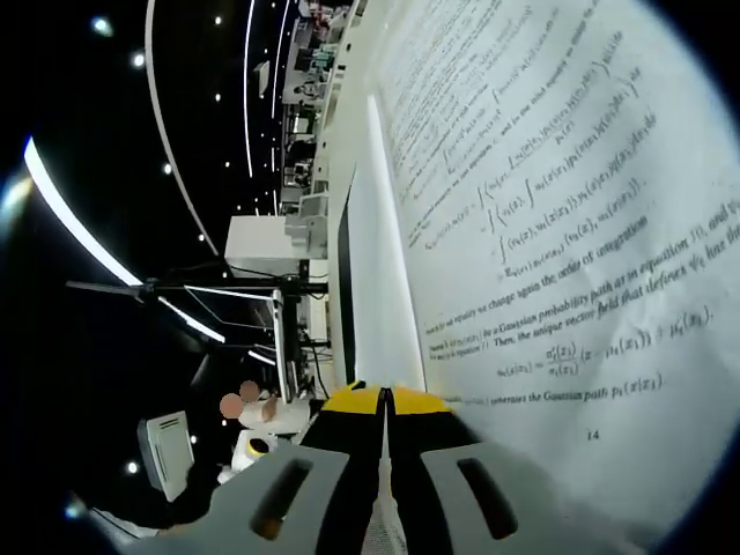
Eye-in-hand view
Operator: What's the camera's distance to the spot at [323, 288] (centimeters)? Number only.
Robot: 73.7
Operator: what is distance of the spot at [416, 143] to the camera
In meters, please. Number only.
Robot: 0.105
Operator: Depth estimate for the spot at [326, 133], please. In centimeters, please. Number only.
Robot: 215.0
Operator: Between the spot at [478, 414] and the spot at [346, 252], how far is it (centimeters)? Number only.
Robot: 31.5
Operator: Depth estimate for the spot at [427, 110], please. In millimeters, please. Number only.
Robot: 93
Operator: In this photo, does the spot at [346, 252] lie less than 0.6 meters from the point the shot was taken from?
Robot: Yes
